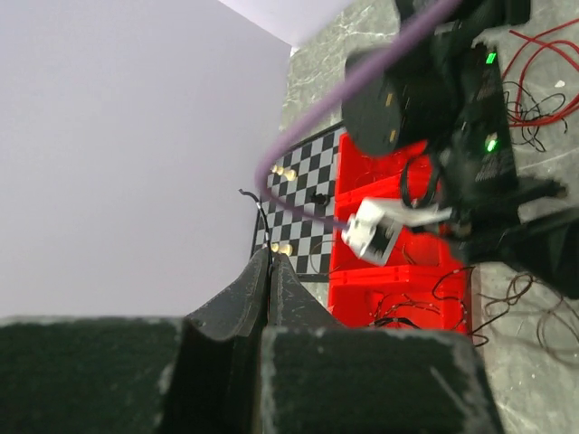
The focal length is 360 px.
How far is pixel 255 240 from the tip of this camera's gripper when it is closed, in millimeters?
718

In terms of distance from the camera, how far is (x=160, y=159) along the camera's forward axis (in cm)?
77.1

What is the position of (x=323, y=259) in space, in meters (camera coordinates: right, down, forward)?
(0.063, 0.071, 0.637)

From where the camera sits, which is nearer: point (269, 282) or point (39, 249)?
point (269, 282)

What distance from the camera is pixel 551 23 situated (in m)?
0.430

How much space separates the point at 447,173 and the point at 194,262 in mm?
622

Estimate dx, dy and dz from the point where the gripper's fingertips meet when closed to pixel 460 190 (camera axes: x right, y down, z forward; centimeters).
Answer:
(13.7, -4.0, 11.8)

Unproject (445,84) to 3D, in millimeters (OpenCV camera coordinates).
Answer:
(101, -87, 226)

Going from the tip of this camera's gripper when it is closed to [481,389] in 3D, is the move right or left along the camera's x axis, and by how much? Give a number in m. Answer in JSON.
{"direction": "right", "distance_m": 0.023}

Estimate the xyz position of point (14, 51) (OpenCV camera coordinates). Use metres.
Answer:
(-0.501, -0.307, 0.643)

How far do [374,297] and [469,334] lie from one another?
0.149 meters

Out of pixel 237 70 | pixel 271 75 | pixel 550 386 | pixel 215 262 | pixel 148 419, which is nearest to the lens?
pixel 148 419

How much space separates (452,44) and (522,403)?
1.158 ft

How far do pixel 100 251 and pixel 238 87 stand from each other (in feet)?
1.707

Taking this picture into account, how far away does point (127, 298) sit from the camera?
694 mm

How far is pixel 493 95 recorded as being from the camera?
9.62 inches

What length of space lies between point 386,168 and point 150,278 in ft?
1.673

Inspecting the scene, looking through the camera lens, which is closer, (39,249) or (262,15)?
(39,249)

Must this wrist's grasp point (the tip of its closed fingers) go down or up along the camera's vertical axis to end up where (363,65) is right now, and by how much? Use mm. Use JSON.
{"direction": "up", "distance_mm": 109}

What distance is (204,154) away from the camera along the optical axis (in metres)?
0.831

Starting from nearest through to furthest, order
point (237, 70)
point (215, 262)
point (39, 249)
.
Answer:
1. point (39, 249)
2. point (215, 262)
3. point (237, 70)

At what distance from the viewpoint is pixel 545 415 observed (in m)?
0.339

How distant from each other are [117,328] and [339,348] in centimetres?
2.1

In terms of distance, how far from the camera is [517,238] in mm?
244

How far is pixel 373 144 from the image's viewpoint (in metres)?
0.234

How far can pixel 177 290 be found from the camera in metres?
0.752
